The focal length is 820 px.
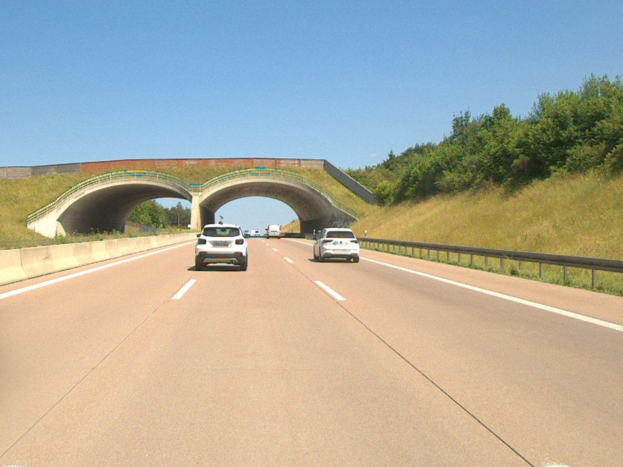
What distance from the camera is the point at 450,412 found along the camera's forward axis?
684 cm

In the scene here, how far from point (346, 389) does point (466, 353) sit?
277 cm

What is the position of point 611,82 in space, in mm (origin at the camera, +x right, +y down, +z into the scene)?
(19057, -9196, 53441)

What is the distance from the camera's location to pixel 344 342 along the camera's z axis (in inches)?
425

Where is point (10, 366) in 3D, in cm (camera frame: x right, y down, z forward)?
(-320, 135, 860)

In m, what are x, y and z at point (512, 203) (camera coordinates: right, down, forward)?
(12.15, -1.72, 50.56)

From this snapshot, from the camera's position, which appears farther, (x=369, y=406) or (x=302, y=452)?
(x=369, y=406)

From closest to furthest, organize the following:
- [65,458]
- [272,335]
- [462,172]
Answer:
[65,458], [272,335], [462,172]

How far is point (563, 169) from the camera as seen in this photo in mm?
51215

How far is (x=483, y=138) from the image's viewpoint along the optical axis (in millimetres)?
73552

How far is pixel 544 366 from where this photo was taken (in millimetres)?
9199

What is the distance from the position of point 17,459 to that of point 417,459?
8.59 ft

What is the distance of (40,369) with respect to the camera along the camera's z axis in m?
8.46

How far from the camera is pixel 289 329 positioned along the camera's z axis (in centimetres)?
1196

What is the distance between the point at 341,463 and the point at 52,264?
71.8 feet

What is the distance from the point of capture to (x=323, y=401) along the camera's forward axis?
7.06 m

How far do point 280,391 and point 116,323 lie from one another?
18.0ft

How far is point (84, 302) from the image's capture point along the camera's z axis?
1552 cm

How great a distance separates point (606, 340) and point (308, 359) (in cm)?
450

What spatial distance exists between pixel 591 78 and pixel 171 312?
50.3 metres

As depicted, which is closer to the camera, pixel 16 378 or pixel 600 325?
pixel 16 378

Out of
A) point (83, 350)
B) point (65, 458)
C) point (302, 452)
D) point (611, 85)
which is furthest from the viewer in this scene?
point (611, 85)
